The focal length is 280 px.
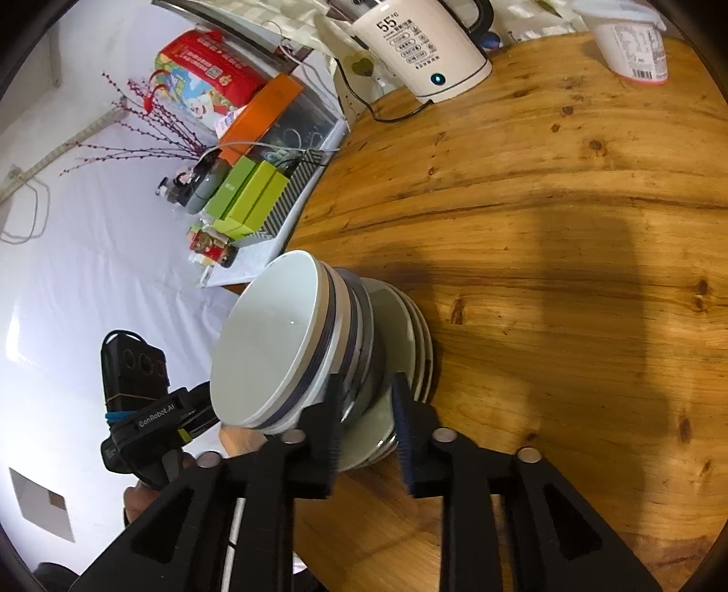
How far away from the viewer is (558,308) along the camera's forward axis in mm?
135

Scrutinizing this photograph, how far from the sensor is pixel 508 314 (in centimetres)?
15.8

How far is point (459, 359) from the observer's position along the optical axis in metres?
0.171

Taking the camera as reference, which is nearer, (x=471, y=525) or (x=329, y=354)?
(x=471, y=525)

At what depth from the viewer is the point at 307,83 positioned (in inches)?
21.15

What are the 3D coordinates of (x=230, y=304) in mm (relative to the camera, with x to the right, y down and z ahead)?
(-579, -21, 1121)

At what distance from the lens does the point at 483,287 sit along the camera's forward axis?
0.583 ft

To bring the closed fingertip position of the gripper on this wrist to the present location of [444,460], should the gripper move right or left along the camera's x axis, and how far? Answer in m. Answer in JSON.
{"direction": "right", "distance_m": 0.022}

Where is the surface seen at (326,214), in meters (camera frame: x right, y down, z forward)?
(-0.055, -0.140, 0.397)

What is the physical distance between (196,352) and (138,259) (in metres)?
0.468

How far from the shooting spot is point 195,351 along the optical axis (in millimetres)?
1031

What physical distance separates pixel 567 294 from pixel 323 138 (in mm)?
691

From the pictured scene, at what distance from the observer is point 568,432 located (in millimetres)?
105

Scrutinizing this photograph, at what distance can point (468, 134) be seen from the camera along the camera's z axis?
0.814 feet

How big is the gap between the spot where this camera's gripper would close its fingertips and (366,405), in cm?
3.4

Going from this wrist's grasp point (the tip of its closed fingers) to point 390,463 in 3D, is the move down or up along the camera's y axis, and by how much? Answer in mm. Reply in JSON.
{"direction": "down", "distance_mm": 70}

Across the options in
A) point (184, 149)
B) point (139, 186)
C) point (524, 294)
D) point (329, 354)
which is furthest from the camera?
point (139, 186)

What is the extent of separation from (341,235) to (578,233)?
0.863 feet

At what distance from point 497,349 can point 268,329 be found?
0.475 feet

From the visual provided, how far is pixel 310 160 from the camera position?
54.1cm

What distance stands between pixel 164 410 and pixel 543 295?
10.32 inches

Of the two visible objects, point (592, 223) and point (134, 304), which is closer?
point (592, 223)

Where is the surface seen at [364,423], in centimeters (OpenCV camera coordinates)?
(0.0, 6.9, 15.9)

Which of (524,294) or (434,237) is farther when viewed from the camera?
(434,237)

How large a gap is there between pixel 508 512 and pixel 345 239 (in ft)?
1.028

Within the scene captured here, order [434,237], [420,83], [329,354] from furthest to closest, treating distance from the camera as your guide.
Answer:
1. [420,83]
2. [434,237]
3. [329,354]

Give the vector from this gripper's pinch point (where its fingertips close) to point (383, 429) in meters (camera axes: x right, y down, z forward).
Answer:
(0.010, 0.032, 0.019)
